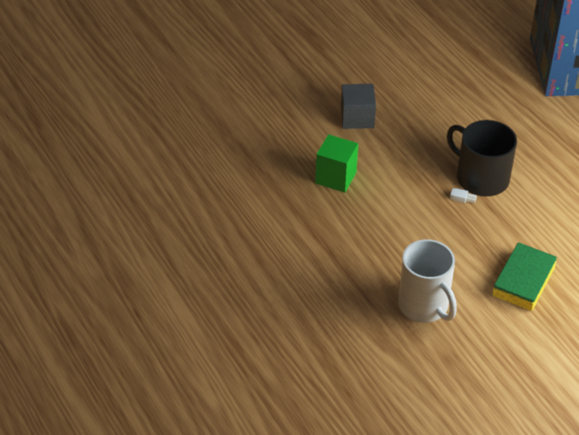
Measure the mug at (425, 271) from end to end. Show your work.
Real size ≈ 12.3 cm
Opposite edges: (424, 240), (428, 322)
Size in the image = √((428 − 424)² + (322 − 240)²) = 82 px
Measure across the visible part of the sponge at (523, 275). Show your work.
Real size ≈ 6.7 cm
Opposite edges: (505, 266), (544, 286)
Size in the image = √((544 − 505)² + (286 − 266)²) = 44 px
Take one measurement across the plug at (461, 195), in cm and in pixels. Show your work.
Real size ≈ 4.1 cm
Opposite edges: (450, 193), (475, 199)
Size in the image = √((475 − 450)² + (199 − 193)²) = 26 px
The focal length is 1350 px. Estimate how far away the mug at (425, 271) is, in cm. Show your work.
Depth = focal length × real size ÷ size in the image = 1350 × 12.3 ÷ 82 = 202.5 cm
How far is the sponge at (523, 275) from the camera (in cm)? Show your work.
Depth = focal length × real size ÷ size in the image = 1350 × 6.7 ÷ 44 = 205.6 cm
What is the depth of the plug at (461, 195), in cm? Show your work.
Depth = focal length × real size ÷ size in the image = 1350 × 4.1 ÷ 26 = 212.9 cm
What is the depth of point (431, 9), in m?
2.520
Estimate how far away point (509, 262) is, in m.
2.061
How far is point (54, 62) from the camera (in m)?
2.408
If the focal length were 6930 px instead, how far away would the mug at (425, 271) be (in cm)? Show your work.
Depth = focal length × real size ÷ size in the image = 6930 × 12.3 ÷ 82 = 1039.5 cm
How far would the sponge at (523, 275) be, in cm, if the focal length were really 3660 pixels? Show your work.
Depth = focal length × real size ÷ size in the image = 3660 × 6.7 ÷ 44 = 557.3 cm
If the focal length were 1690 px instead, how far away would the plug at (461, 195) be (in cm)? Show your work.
Depth = focal length × real size ÷ size in the image = 1690 × 4.1 ÷ 26 = 266.5 cm
